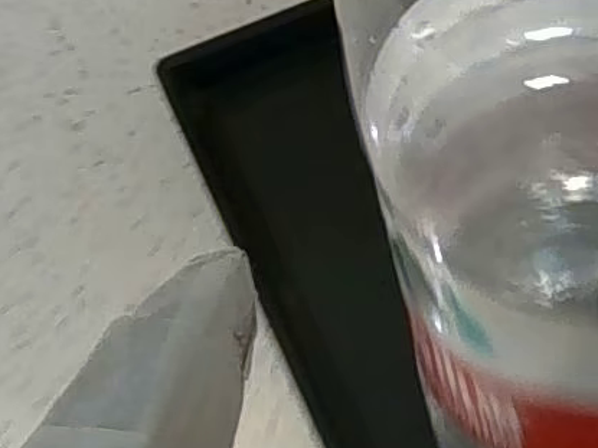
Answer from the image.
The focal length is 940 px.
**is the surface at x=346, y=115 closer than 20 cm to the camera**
No.

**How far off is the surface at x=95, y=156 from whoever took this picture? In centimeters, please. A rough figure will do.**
I'd estimate 33 cm.

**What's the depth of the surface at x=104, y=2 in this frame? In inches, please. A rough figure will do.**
Approximately 15 in.

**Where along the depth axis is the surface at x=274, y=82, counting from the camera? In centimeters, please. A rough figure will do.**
Estimated at 32 cm.

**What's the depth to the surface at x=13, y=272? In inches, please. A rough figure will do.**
The camera is 12 in from the surface at x=13, y=272.

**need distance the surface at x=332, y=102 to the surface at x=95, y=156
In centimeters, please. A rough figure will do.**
approx 8 cm

